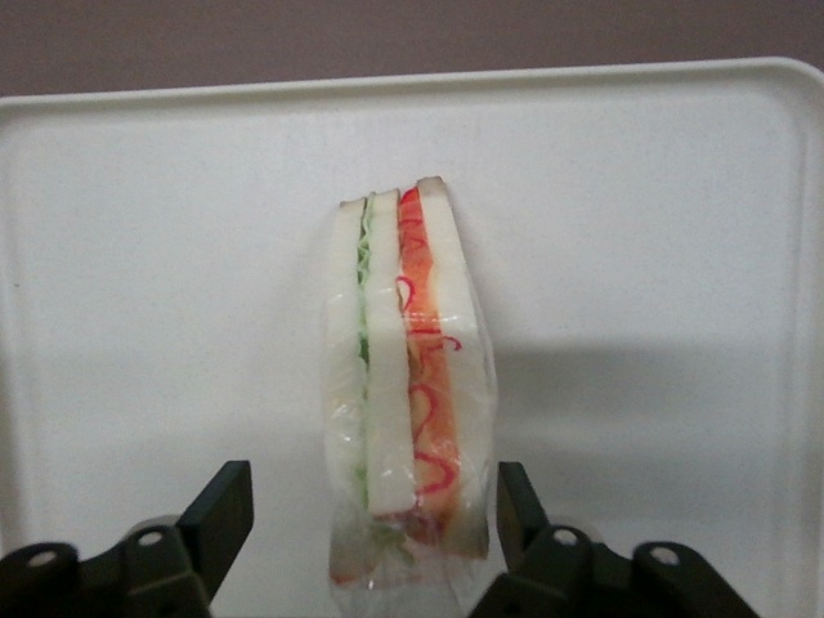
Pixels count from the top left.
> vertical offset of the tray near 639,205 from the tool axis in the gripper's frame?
Up: 90mm.
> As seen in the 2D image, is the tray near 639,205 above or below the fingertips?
Above.
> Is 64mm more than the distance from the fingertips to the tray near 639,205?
No.
